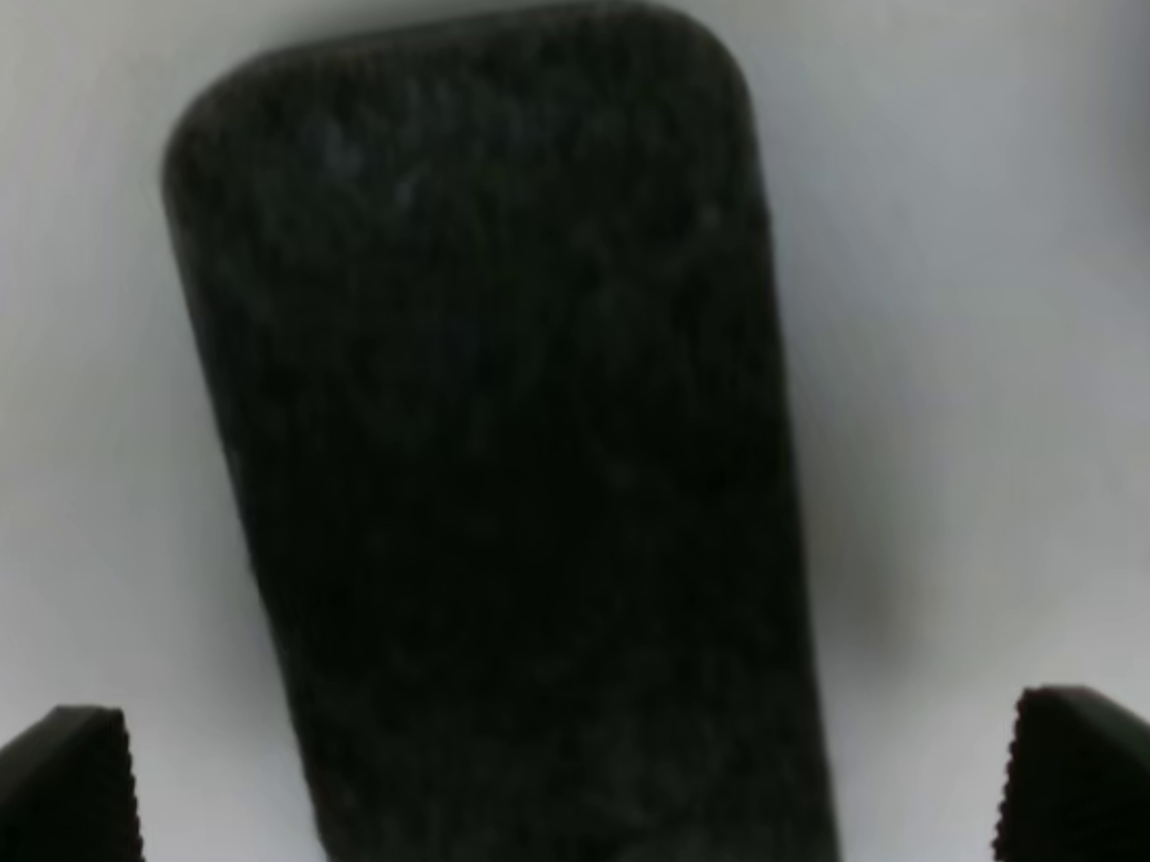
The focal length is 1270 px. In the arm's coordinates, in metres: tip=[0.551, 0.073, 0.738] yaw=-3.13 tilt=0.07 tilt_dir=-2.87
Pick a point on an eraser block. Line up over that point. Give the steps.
Eraser block: at (507, 463)
Going straight down, the gripper lands at: (571, 718)
Offset right in the picture ≈ -0.006 m
Offset up in the picture ≈ 0.027 m
Picture right, in the arm's axes = (cos(yaw), sin(yaw)) = (cos(-3.13), sin(-3.13)) = (-1.000, -0.012)
Picture up, in the arm's axes = (-sin(yaw), cos(yaw)) = (0.012, -1.000)
Move = offset right × picture right + offset up × picture up = -0.006 × (-1.000, -0.012) + 0.027 × (0.012, -1.000) = (0.006, -0.027) m
New position = tip + move = (0.551, 0.073) + (0.006, -0.027) = (0.557, 0.046) m
Length of the move = √(0.006² + (-0.027)²) = 0.028 m
Lined up before the move (within 0.02 m)? 0.028 ≥ 0.02, so no
